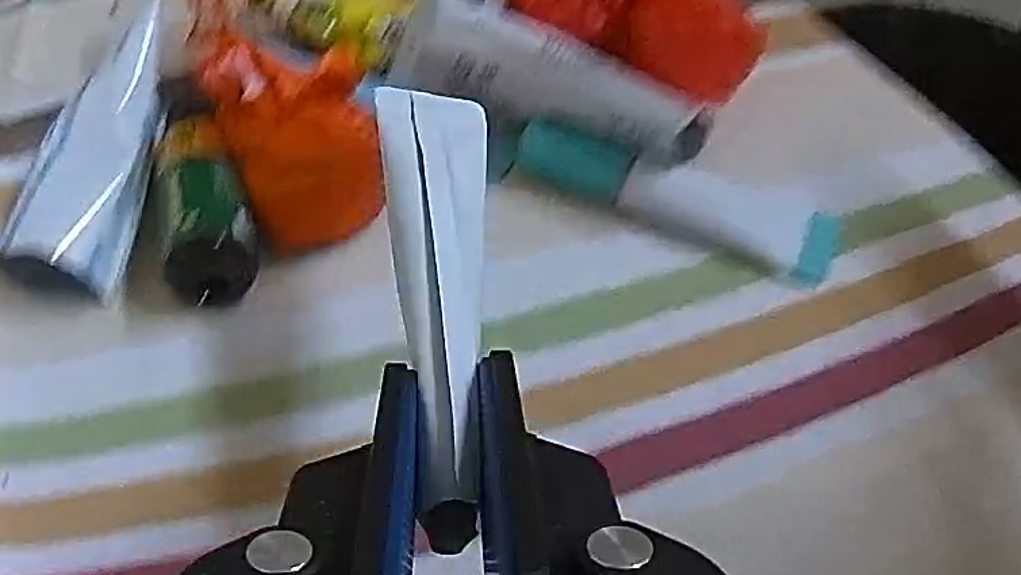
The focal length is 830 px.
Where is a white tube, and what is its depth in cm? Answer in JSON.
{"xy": [483, 53], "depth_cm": 23.4}
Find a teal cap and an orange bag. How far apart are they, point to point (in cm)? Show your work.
Teal cap: at (565, 157), depth ≈ 21.8 cm
Orange bag: at (302, 145), depth ≈ 20.4 cm
Difference in the image plane ≈ 6.7 cm
Depth difference = 21.8 - 20.4 = 1.4 cm
Distance = sqrt(difference in the image plane^2 + depth difference^2) = sqrt(6.7^2 + 1.4^2) = 6.8 cm
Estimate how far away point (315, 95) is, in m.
0.215
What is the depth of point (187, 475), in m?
0.164
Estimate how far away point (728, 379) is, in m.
0.175
